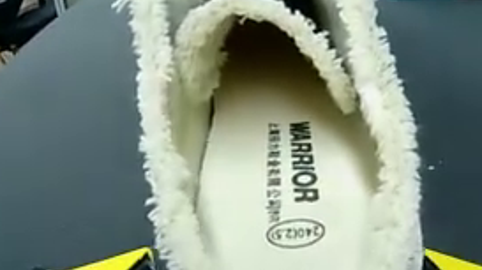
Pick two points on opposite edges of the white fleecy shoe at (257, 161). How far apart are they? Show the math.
True span ≈ 7.1 cm
Edges: (146, 174), (415, 143)
Apparent span = sqrt((415 - 146)^2 + (174 - 143)^2) = 271 px
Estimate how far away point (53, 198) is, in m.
0.158
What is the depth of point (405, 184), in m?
0.085
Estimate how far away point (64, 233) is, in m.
0.139
